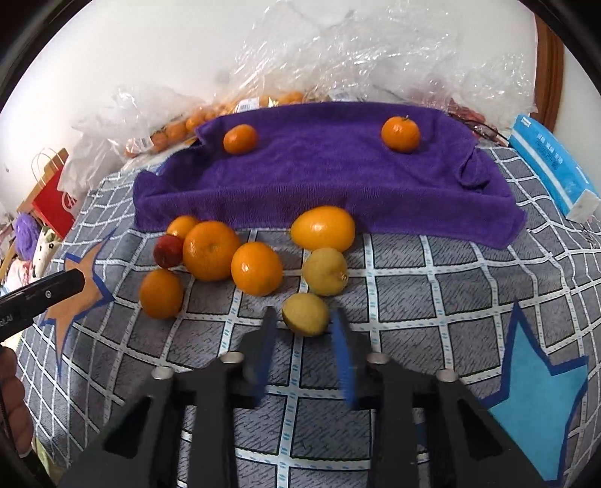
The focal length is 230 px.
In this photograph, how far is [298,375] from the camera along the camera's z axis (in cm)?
11.0

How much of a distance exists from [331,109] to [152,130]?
305 mm

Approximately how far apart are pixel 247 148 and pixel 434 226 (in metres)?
0.218

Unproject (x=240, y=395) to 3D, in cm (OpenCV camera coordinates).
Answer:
(-2.1, 4.5, 6.3)

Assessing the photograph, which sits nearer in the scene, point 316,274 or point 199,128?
point 316,274

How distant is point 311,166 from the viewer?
220 mm

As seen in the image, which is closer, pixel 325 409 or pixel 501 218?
pixel 325 409

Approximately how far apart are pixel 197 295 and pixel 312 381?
97mm

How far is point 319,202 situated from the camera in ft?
0.499

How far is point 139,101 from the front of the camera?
233mm

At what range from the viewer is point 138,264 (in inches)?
6.90

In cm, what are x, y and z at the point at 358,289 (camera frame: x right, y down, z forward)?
(3.3, 2.1, 13.8)

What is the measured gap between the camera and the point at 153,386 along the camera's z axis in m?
0.055

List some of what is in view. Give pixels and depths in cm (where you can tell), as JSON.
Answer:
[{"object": "small yellow fruit", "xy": [306, 315], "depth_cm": 11.3}, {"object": "purple towel", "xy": [319, 180]}]

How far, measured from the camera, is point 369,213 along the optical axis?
0.151m

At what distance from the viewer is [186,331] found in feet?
0.428

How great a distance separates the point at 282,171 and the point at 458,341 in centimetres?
20.7

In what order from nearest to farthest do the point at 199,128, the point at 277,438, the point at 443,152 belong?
the point at 277,438, the point at 443,152, the point at 199,128
